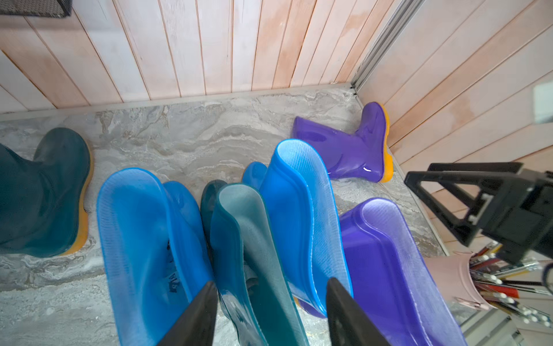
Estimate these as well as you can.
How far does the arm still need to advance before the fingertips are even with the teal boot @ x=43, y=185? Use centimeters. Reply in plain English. Projected onto the approach axis, the distance from the fingertips to the teal boot @ x=43, y=185 comes to 21.4 cm.
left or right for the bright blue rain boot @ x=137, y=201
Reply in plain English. Aligning the TCP with the bright blue rain boot @ x=137, y=201 requires a shift to the left.
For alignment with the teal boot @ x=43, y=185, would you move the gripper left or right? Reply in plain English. Measured against the claw, the teal boot @ x=43, y=185 lies left.
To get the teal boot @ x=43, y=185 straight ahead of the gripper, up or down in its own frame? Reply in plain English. To aim directly at the teal boot @ x=43, y=185, the end effector must shift, in its own frame, down.
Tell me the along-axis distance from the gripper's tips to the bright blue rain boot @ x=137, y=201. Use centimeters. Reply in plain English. Ignoring sideways offset, the bright blue rain boot @ x=137, y=201 is ahead of the fingertips along the gripper's axis by 8.0 cm.
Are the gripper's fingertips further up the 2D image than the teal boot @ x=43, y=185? No.
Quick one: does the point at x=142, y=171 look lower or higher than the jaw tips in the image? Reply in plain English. In the image, the point at x=142, y=171 appears higher than the jaw tips.
